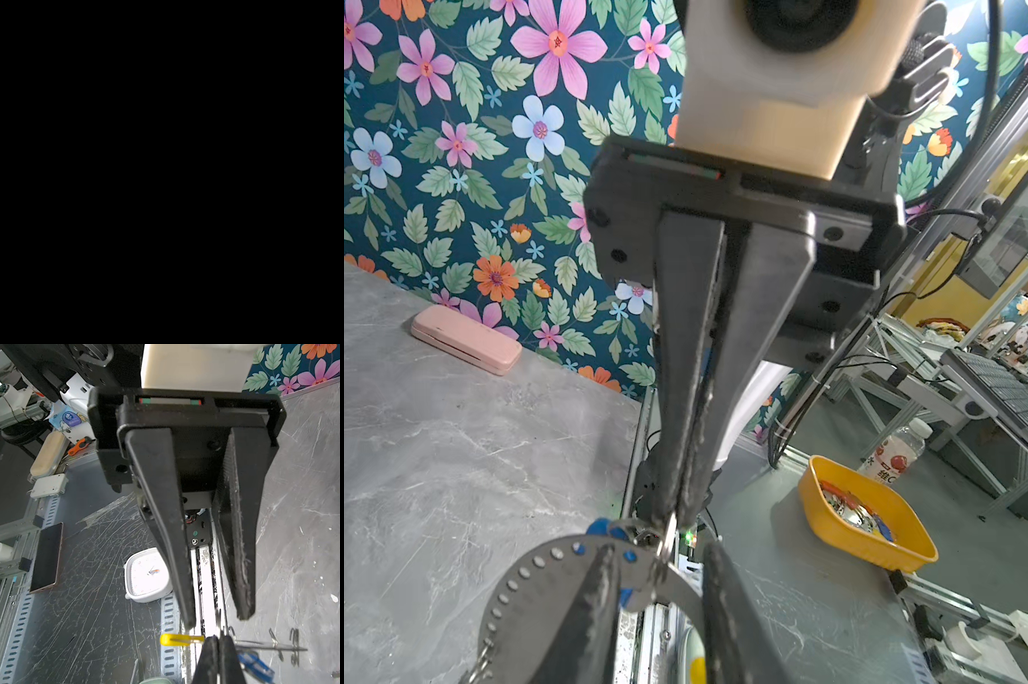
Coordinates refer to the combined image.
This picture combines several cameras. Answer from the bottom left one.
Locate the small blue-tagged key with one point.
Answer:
[257, 666]

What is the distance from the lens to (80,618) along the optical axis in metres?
0.561

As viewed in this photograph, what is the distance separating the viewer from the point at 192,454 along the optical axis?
0.123 m

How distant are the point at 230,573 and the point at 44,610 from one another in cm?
62.4

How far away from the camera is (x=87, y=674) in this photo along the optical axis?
49.8 centimetres

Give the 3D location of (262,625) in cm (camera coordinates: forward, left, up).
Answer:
(38.9, -16.1, -17.9)

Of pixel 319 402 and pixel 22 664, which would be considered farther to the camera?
pixel 22 664

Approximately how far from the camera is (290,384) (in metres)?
0.634

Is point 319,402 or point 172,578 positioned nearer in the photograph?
point 172,578

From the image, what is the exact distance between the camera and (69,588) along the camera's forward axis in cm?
61.2

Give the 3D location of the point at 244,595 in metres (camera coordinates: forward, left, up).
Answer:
(0.097, -0.032, -0.032)

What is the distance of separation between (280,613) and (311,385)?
61.2 cm

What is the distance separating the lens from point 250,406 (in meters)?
0.123

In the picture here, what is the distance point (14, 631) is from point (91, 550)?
230 mm

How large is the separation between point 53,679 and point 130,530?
0.309 m

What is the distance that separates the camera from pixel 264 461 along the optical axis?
107 mm

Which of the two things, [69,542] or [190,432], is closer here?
[190,432]

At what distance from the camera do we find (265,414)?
123 millimetres
